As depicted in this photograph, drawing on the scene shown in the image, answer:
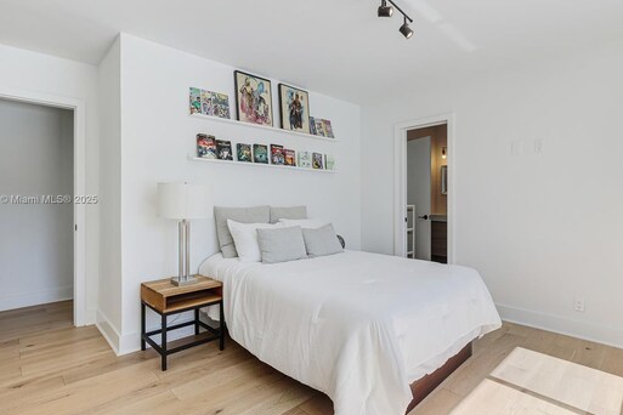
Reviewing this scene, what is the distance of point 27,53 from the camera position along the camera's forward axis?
3105 millimetres

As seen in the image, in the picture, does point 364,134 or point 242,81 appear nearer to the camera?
point 242,81

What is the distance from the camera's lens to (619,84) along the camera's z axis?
2676mm

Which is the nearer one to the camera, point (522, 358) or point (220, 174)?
point (522, 358)

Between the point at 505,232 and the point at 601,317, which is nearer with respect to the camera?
the point at 601,317

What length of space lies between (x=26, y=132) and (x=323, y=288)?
3990mm

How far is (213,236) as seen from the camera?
333cm

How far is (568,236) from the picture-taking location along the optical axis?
9.73 feet

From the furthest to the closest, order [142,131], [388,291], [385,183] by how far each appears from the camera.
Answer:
1. [385,183]
2. [142,131]
3. [388,291]

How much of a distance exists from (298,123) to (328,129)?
0.51m

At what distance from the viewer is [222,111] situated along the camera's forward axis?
3358 millimetres

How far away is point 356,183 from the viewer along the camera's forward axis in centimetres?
474

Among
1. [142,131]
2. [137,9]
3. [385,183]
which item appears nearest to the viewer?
[137,9]

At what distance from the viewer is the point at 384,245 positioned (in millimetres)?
4523

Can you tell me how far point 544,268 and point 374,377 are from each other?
2.37m

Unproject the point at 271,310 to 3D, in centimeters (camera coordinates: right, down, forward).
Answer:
(-25, 66, 228)

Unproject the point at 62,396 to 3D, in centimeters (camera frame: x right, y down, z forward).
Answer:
(-152, 116, 224)

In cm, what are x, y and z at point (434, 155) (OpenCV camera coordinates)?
(222, -93, 608)

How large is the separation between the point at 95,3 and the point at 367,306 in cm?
265

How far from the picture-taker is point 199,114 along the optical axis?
316 centimetres

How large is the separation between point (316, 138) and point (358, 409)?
10.2 feet

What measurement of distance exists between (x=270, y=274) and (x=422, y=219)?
3849 millimetres

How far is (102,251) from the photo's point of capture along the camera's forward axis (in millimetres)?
3363
